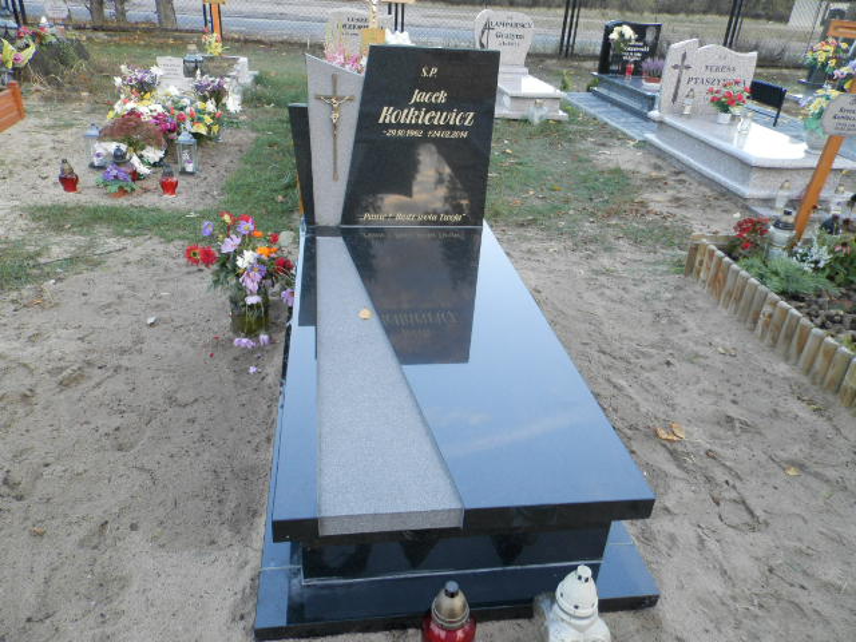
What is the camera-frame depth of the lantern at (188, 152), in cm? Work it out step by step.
Edge pixels: (185, 130), (187, 174)
Actual size across the line of sight ≈ 32.2 cm
Size in the image = sqrt((187 - 185)^2 + (174 - 130)^2) = 44 px
Focal length ≈ 620 px
Depth = focal length * actual size / size in the image = 620 * 32.2 / 44 = 453.7 cm
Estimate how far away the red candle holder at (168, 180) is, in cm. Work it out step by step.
Edge pixels: (169, 164), (164, 196)
Actual size across the line of sight ≈ 19.9 cm
Size in the image = sqrt((169 - 164)^2 + (196 - 164)^2) = 32 px
Depth = focal length * actual size / size in the image = 620 * 19.9 / 32 = 385.6 cm
